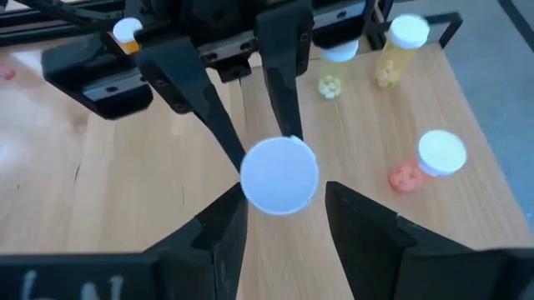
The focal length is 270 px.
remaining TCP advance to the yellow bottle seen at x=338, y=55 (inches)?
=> ~4.3 inches.
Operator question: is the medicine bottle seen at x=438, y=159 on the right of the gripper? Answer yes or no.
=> Yes.
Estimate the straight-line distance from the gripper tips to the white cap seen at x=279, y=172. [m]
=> ~0.030 metres.
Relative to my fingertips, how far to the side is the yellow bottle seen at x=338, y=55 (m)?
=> 0.042 metres to the right.
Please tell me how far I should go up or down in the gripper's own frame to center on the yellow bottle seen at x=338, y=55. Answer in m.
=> 0.052 metres up.
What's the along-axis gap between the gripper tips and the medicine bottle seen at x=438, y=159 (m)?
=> ~0.046 metres.
